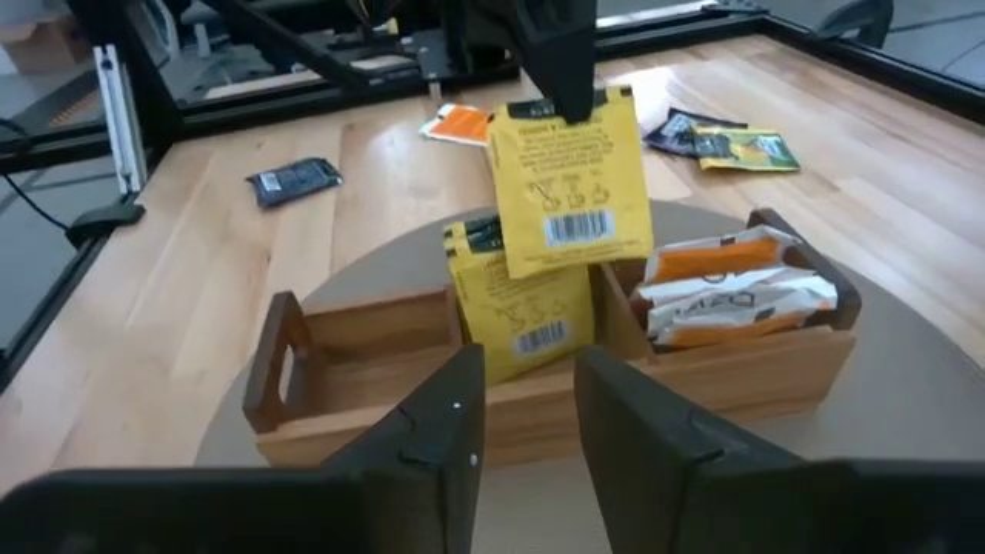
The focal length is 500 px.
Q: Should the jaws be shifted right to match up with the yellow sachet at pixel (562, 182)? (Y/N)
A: Y
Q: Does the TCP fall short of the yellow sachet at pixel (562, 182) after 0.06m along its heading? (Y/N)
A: Y
